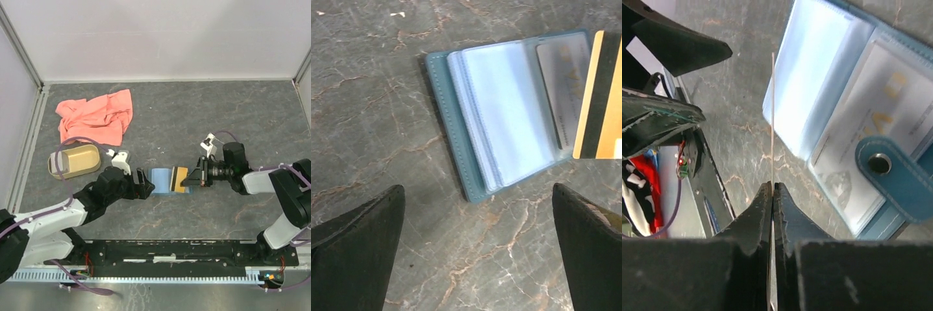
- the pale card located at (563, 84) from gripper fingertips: 12.9 centimeters.
